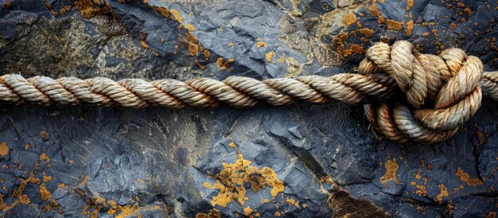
### Checking: how far is the spot at pixel (279, 35) from my camera right now?
About 684 mm.

### Let me know the depth of the rope knot.
About 626 mm.

### Work out how far the spot at pixel (215, 94) is from the camera's viewpoint.
About 653 mm.

### From this vantage point, how far off is the spot at pixel (207, 151)?
About 670 mm.

### Estimate depth: the spot at pixel (204, 26).
About 682 mm.

